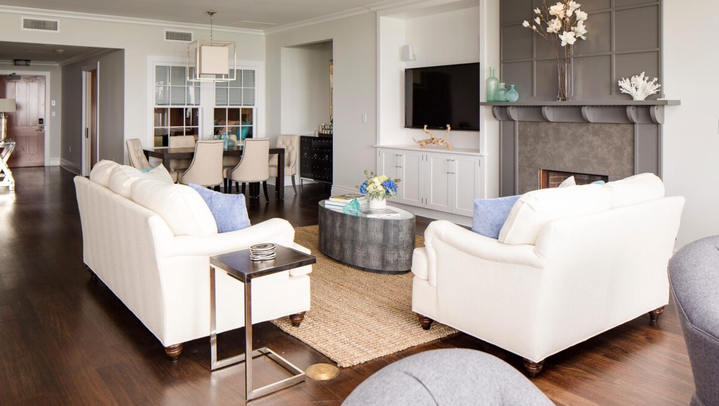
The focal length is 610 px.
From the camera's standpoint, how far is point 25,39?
843 cm

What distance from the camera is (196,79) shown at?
8.53 metres

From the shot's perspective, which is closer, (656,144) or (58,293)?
(58,293)

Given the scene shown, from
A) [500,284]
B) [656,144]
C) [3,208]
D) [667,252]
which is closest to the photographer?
[500,284]

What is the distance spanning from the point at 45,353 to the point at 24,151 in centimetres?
1215

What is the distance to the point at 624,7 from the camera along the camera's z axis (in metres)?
5.33

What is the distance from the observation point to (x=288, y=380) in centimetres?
286

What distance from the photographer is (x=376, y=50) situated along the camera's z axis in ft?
26.3

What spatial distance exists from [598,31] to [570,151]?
1108mm

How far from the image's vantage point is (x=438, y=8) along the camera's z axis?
734cm

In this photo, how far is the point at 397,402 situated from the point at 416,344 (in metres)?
2.47

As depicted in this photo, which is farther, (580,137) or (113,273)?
(580,137)

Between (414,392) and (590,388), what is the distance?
222 cm

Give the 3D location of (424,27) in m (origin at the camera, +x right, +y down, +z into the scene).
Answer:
(0.83, -2.24, 7.87)

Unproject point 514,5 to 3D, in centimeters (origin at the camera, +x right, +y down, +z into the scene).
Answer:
(157, -200, 622)

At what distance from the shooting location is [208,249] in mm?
3150

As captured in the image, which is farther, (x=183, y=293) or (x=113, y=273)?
(x=113, y=273)

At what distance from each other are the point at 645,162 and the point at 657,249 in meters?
2.01

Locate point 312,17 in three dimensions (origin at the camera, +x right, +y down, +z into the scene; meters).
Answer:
(-0.69, -2.71, 8.97)

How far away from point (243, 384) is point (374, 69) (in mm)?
5907

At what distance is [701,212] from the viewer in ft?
16.4

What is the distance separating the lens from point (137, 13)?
342 inches

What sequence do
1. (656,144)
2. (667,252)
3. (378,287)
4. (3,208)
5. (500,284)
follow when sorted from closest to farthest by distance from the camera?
(500,284)
(667,252)
(378,287)
(656,144)
(3,208)
